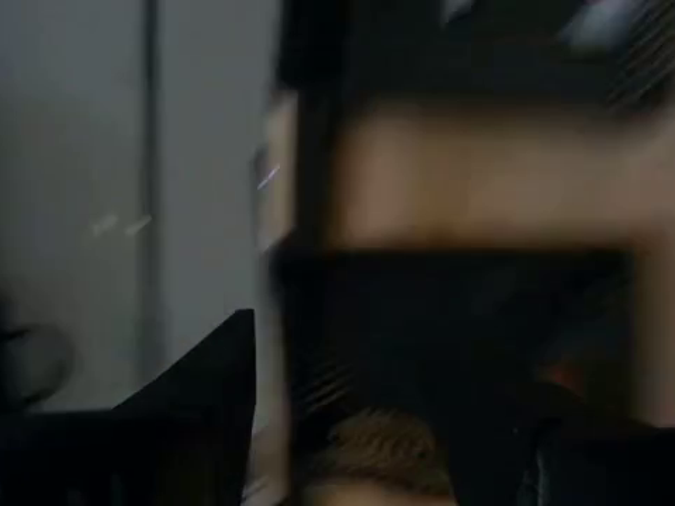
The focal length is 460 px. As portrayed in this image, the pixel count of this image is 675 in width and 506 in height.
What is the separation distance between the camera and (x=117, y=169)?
1473mm

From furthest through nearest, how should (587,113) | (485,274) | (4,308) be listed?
(4,308) → (485,274) → (587,113)

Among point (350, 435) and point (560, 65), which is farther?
point (350, 435)

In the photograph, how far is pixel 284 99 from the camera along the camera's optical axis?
0.768 feet

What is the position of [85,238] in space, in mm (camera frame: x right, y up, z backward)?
(-897, 53, -1572)

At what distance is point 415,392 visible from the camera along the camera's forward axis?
24.2 cm

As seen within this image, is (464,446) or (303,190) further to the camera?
(303,190)

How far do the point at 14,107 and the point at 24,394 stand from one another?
1136mm

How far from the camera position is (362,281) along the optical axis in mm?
249

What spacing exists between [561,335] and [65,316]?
184.6 cm

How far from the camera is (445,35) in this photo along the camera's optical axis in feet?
0.720

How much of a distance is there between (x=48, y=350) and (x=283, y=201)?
1.894 m

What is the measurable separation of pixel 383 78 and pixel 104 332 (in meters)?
1.626

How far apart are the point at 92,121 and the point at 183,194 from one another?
0.491m

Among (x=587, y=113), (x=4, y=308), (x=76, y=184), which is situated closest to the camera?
(x=587, y=113)

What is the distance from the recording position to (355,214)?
0.816 ft

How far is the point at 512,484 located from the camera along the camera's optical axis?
2.67 inches

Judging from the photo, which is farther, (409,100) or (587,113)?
(409,100)

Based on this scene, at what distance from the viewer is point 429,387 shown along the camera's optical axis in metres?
0.096

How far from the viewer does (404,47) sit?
228mm

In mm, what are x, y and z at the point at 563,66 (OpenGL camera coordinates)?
(97, 80, -200)

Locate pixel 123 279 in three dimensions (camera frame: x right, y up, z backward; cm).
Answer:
(-72.5, -8.8, -150.2)
